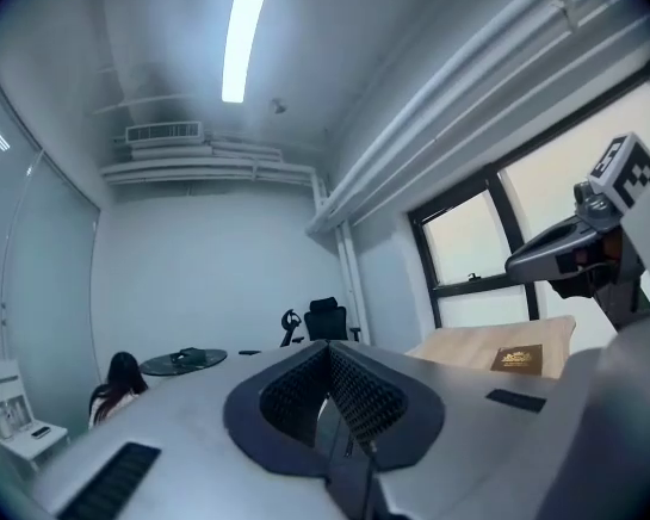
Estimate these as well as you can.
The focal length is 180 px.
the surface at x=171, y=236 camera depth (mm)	1677
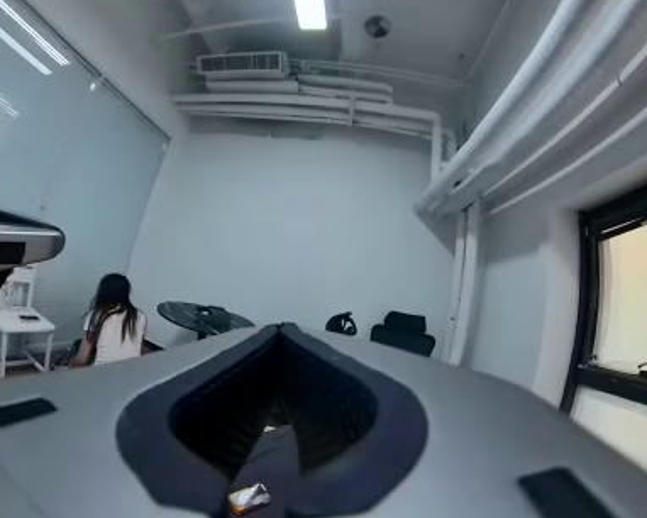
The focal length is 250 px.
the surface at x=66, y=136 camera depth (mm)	1146
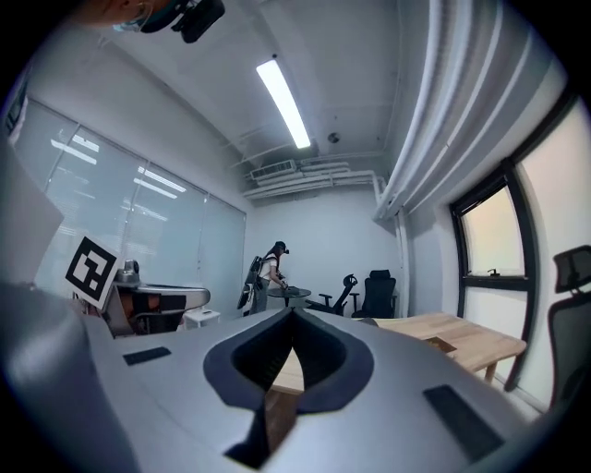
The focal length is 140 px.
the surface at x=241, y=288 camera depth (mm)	2690
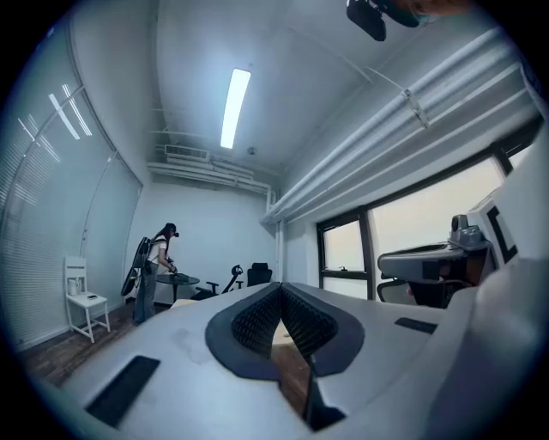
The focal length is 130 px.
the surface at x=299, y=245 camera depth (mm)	2291
